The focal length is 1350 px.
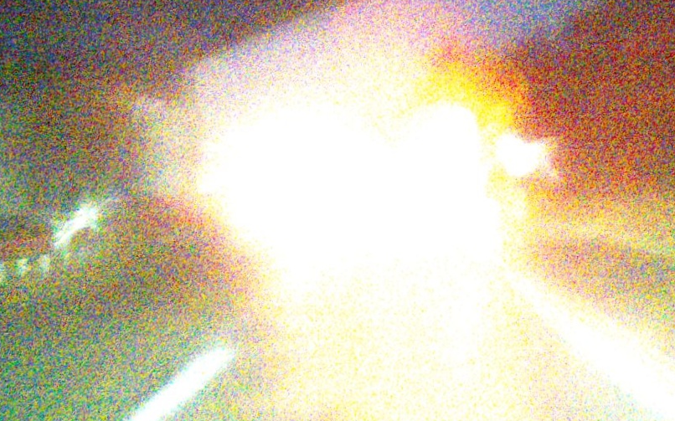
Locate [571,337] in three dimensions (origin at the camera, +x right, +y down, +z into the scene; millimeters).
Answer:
(2293, 1189, 13136)

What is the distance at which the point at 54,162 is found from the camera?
54126mm

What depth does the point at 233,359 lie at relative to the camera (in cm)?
1205

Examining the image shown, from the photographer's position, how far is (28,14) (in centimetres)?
3629

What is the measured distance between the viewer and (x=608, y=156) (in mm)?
54514

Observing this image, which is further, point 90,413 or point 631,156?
point 631,156

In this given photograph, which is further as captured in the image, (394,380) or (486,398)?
(394,380)

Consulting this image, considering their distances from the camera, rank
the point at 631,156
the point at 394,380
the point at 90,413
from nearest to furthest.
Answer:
the point at 90,413
the point at 394,380
the point at 631,156

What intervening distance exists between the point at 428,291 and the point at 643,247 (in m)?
5.77

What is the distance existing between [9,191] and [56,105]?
52.4ft

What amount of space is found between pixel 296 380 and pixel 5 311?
8.42m

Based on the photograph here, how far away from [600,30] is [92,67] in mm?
21965

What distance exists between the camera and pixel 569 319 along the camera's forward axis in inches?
581

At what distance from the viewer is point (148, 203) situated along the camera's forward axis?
4347 centimetres

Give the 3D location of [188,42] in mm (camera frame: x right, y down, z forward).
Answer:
(-4484, -4853, 41277)

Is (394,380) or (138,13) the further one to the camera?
(138,13)

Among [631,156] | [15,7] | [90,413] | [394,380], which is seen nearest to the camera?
[90,413]

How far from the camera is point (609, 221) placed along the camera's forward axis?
36.9 meters

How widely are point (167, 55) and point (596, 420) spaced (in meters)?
36.8

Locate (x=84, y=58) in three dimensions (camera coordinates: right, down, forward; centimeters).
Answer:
(-766, -444, 4185)

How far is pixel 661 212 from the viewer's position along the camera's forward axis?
107 ft

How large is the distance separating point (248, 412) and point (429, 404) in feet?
3.97

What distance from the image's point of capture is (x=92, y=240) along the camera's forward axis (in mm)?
26447
